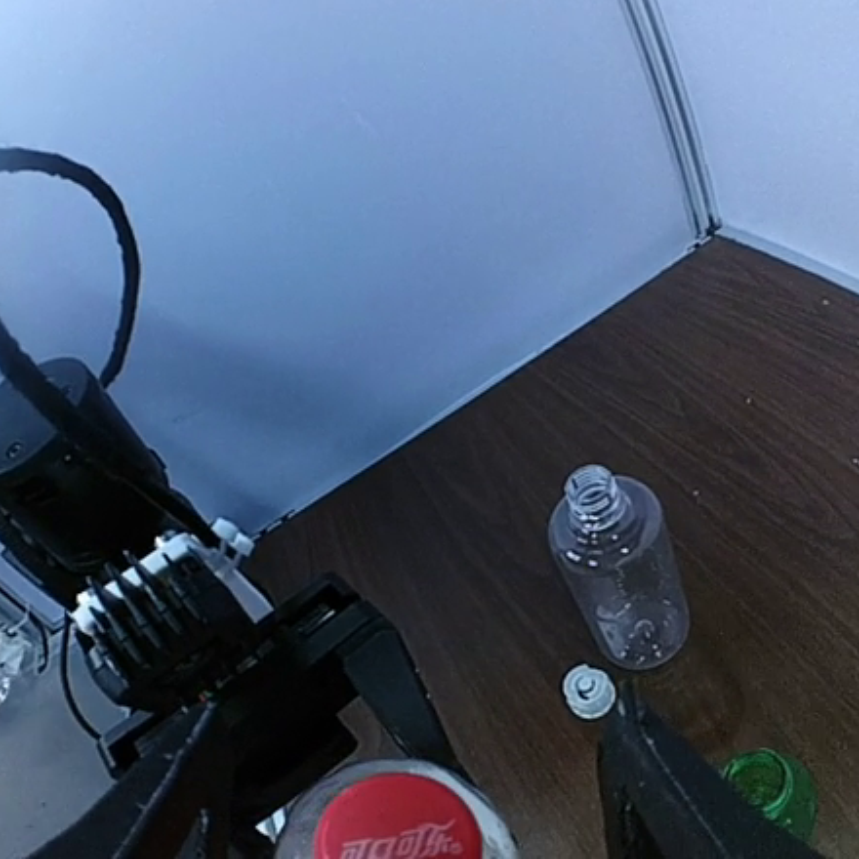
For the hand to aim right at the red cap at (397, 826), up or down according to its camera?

down

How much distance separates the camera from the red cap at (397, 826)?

9.4 cm

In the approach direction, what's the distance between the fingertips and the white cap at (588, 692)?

22.0 cm

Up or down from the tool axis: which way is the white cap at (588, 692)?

down

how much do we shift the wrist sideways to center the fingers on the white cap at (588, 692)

11.8 cm right

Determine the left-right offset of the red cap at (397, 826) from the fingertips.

0.3 cm left

